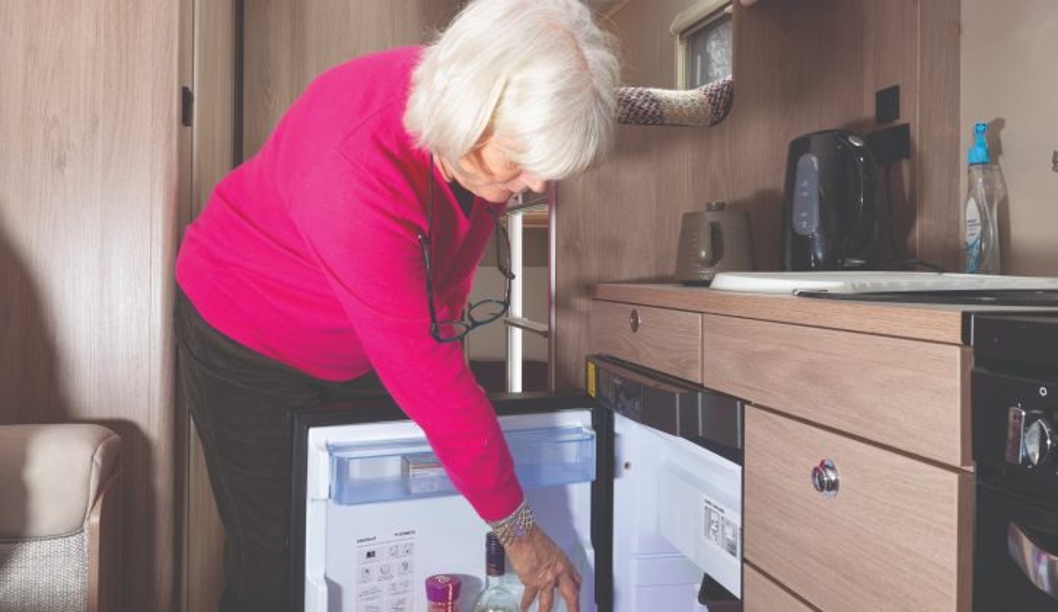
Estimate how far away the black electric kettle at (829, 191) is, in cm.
122.5
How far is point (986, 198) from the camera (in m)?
1.24
